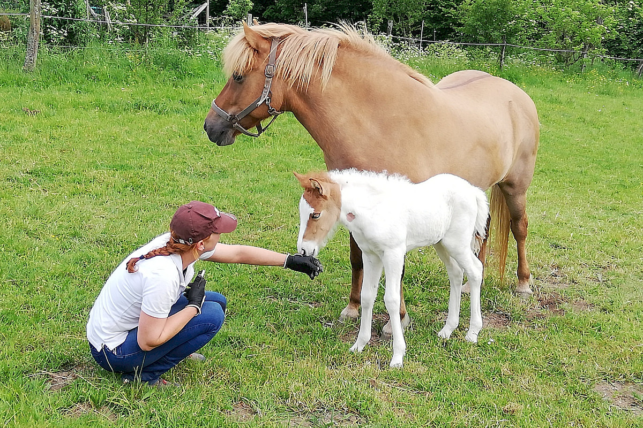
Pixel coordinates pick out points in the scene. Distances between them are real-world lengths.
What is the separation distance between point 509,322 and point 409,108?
5.86 ft

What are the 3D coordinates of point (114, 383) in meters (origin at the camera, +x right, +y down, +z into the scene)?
(-1.08, 0.89, 3.00)

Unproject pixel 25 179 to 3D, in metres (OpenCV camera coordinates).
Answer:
(-3.14, -0.37, 6.07)

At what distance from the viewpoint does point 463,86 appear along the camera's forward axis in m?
4.37

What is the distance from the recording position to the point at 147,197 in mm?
5980

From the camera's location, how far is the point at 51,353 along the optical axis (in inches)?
128

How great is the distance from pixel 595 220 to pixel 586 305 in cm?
231

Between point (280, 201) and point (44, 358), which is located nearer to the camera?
point (44, 358)

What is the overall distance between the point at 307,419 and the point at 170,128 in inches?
238

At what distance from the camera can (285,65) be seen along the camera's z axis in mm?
3324

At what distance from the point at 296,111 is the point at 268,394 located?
164 centimetres

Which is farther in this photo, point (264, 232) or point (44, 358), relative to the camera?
point (264, 232)

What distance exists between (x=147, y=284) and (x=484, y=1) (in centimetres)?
1557

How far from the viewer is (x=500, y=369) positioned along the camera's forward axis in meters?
3.41

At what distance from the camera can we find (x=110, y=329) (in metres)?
2.87

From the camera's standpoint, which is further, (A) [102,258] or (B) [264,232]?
(B) [264,232]

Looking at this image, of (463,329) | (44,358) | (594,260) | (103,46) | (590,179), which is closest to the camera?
(44,358)

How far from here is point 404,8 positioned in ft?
69.4

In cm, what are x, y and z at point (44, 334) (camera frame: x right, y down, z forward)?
(-167, 73, 345)

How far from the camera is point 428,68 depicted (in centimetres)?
1319

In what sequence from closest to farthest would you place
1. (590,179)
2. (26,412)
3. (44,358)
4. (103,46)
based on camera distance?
(26,412) < (44,358) < (590,179) < (103,46)

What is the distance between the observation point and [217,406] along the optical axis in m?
2.92

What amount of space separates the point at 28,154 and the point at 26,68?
10.1ft
